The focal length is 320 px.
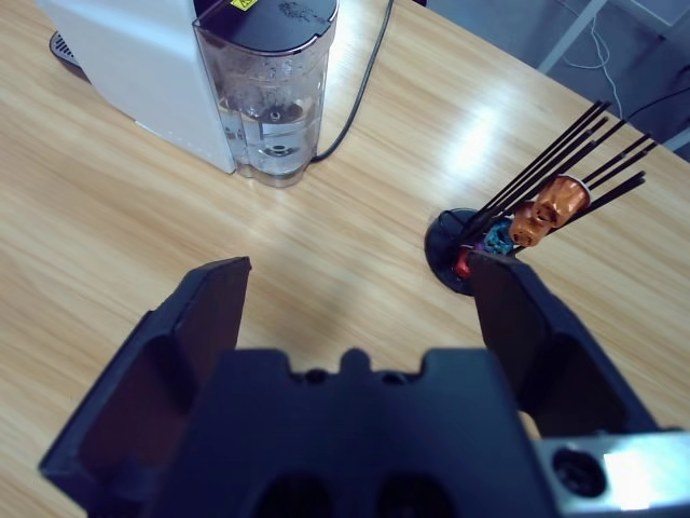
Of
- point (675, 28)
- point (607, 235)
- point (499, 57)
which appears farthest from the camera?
point (675, 28)

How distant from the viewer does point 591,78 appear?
5.711ft

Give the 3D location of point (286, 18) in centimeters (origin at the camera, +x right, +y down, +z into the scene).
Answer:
(-4.7, -17.6, 21.9)

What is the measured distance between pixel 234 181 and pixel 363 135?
172 millimetres

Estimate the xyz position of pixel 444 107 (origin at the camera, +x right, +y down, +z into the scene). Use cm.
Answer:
(12.6, -23.4, 44.8)

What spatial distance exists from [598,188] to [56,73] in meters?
0.72

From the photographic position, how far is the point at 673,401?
14.89 inches

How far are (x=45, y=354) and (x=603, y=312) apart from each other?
1.966 feet

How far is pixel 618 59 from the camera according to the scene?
1.84 m

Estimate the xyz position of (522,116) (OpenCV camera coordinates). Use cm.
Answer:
(24.7, -23.3, 47.0)

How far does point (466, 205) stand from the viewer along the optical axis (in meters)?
0.41

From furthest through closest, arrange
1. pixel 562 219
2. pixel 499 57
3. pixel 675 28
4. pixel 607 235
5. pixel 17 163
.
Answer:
pixel 675 28 > pixel 499 57 > pixel 607 235 > pixel 17 163 > pixel 562 219

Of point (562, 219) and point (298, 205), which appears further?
point (298, 205)

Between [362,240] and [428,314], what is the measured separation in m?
0.11

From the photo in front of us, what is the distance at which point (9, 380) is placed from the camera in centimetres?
26.9

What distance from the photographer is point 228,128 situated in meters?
0.30

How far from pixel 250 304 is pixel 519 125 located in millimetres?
445

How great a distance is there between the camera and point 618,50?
188.1 cm

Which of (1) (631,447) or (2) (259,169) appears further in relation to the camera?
(2) (259,169)

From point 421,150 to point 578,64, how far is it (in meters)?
2.04

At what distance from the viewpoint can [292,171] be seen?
350mm

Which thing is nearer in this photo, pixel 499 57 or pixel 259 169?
pixel 259 169

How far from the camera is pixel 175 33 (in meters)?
0.22
